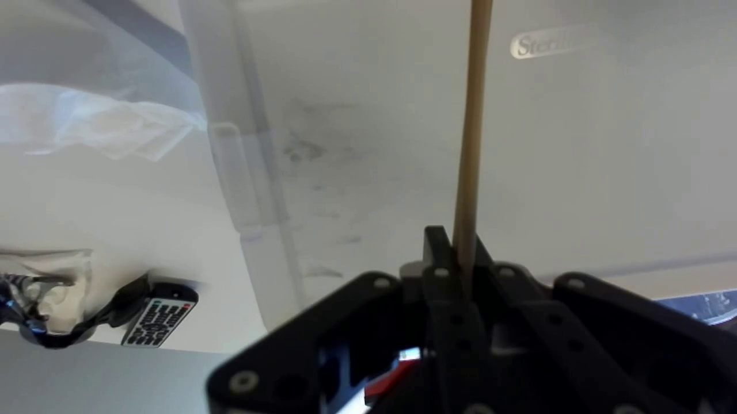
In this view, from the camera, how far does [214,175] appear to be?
0.32 metres

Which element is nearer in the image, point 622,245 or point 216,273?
point 622,245

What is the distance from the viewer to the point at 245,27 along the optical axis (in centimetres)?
17.4

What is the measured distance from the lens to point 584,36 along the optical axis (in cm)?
19.3

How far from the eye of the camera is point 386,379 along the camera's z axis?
0.391 feet

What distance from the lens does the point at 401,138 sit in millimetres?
205

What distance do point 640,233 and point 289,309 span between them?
19.9 centimetres

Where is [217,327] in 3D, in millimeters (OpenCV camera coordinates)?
(-225, 175, 618)

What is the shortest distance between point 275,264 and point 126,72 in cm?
11.8

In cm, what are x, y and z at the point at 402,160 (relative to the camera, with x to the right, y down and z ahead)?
(1.5, -2.4, 20.9)

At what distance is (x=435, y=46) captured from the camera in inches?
7.42

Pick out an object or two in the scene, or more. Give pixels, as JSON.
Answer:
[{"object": "stick", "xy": [472, 144]}]

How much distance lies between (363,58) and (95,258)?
1.188 ft

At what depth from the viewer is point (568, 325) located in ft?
0.31

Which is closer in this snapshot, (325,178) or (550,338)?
(550,338)

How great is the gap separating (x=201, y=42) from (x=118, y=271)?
1.140 ft

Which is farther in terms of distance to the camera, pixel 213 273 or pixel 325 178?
pixel 213 273

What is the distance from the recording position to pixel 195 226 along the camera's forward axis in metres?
0.38
